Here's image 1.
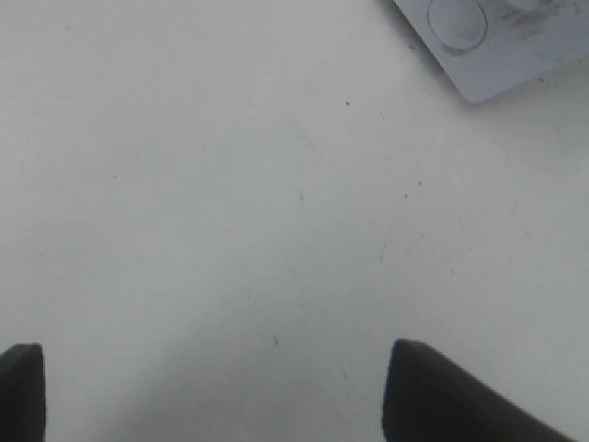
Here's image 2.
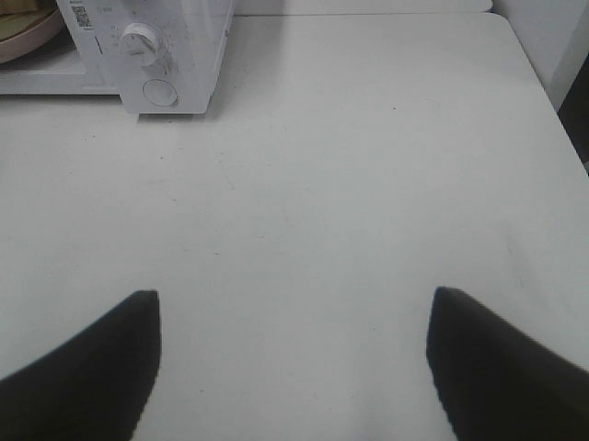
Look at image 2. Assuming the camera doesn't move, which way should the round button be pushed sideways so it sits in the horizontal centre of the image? right
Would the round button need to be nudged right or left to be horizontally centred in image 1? left
